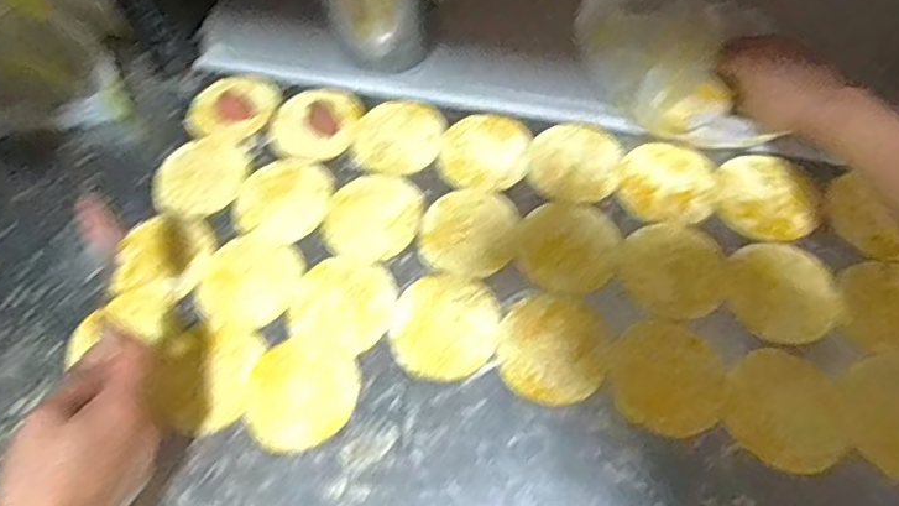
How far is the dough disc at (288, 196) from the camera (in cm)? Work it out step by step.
Opposite edges: (234, 202), (328, 202)
Physical size ~ 8.5 cm
Size in the image = 328 - 234 = 94 px
Focal length ~ 690 px
Depth = focal length * physical size / size in the image = 690 * 8.5 / 94 = 62.4 cm
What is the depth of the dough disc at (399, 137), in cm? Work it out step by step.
Opposite edges: (353, 131), (445, 130)
Physical size ~ 8.7 cm
Size in the image = sqrt((445 - 353)**2 + (131 - 130)**2) = 92 px
Depth = focal length * physical size / size in the image = 690 * 8.7 / 92 = 65.2 cm
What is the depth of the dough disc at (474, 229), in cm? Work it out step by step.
Opposite edges: (418, 233), (515, 233)
Physical size ~ 8.3 cm
Size in the image = 515 - 418 = 97 px
Depth = focal length * physical size / size in the image = 690 * 8.3 / 97 = 59.0 cm
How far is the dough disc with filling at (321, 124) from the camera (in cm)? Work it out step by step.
Opposite edges: (270, 121), (357, 121)
Physical size ~ 8.5 cm
Size in the image = 357 - 270 = 87 px
Depth = focal length * physical size / size in the image = 690 * 8.5 / 87 = 67.4 cm
